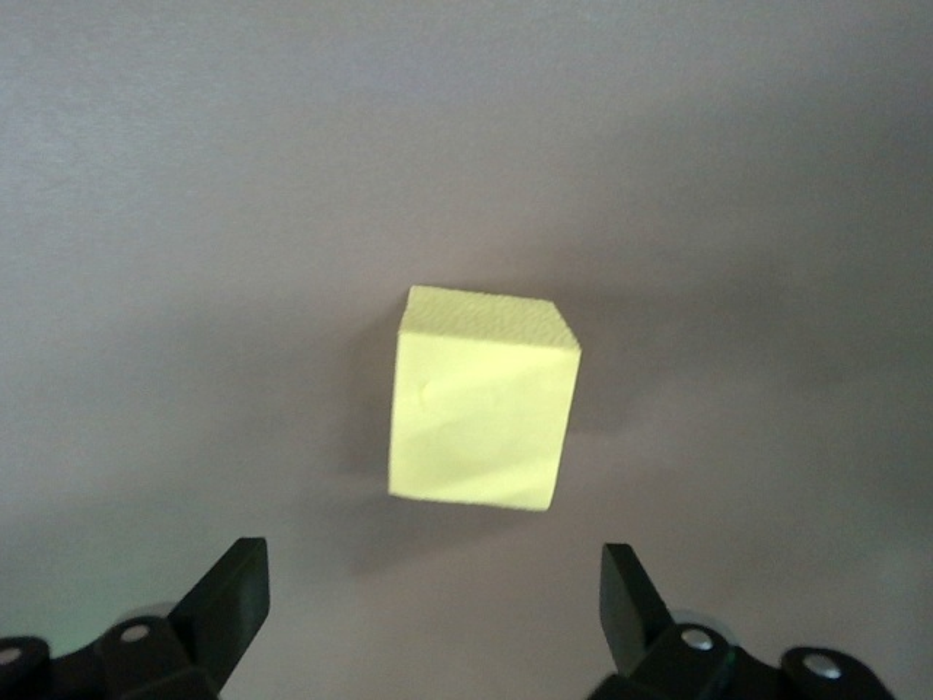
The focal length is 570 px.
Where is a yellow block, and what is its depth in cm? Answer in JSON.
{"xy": [481, 398], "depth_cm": 18.6}
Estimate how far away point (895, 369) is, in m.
0.252
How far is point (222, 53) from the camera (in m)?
0.195
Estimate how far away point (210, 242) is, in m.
0.220
